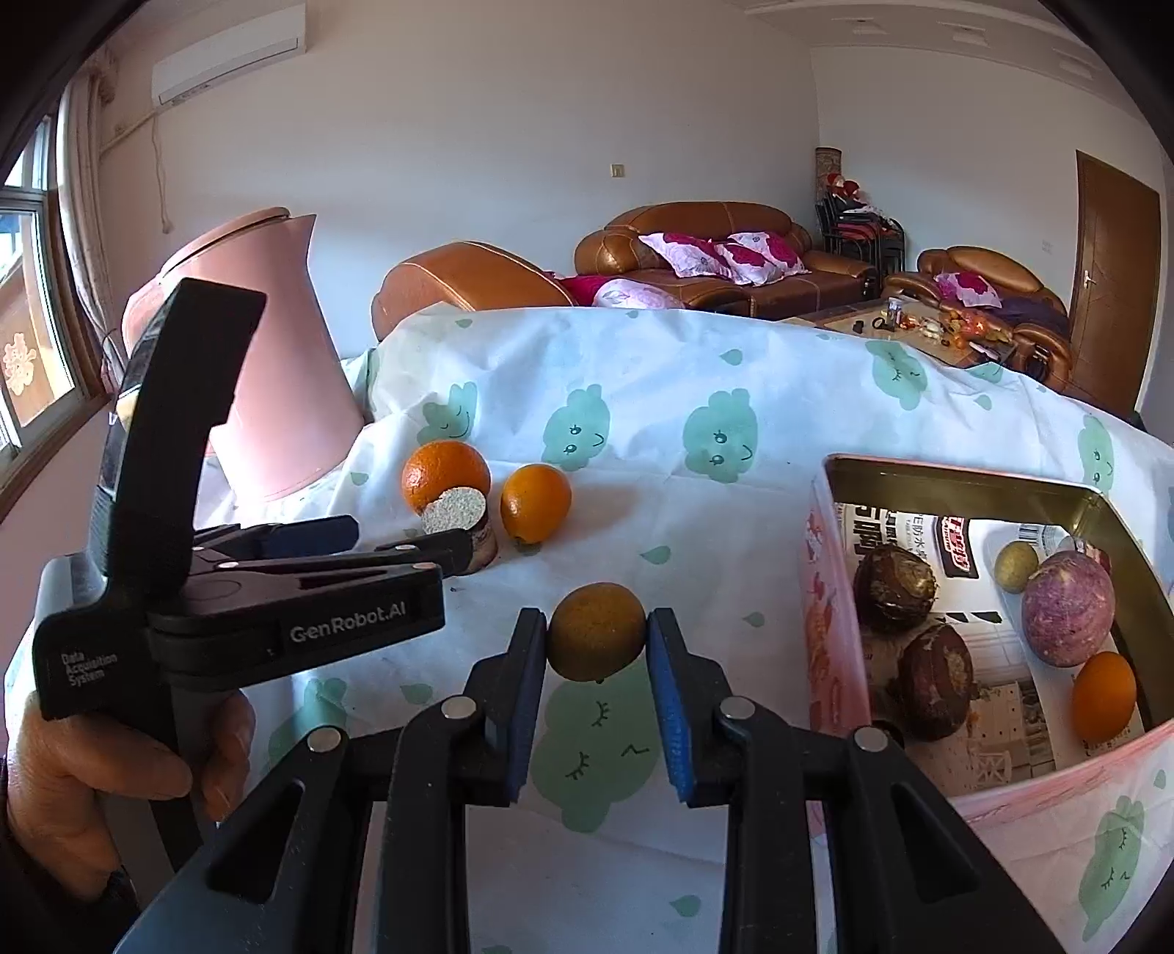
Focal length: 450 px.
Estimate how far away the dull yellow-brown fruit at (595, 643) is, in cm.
11.8
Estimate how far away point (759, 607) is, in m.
0.177
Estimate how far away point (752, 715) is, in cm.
7.2
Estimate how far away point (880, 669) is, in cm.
14.1
